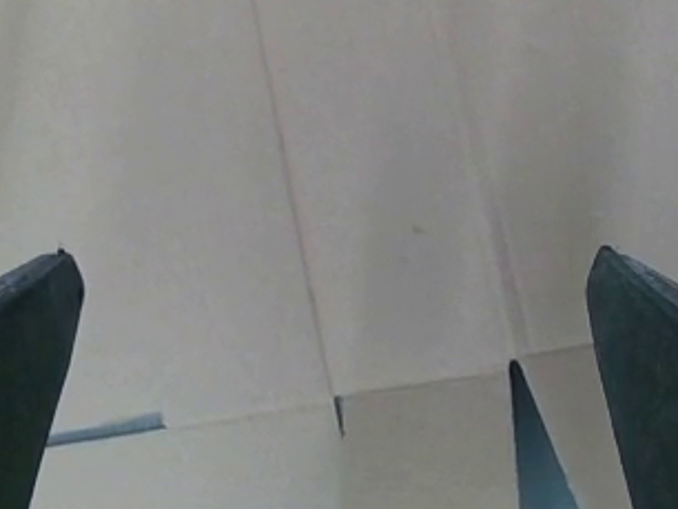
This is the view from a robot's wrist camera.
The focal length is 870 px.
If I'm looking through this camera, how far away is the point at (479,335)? About 27.0 centimeters
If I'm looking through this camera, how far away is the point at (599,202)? About 25.9 centimeters
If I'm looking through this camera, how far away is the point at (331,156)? About 28.0 centimeters
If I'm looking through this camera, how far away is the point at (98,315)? About 30.5 centimeters
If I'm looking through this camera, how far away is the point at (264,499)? About 29.1 centimeters
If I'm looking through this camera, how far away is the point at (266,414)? About 28.9 centimeters
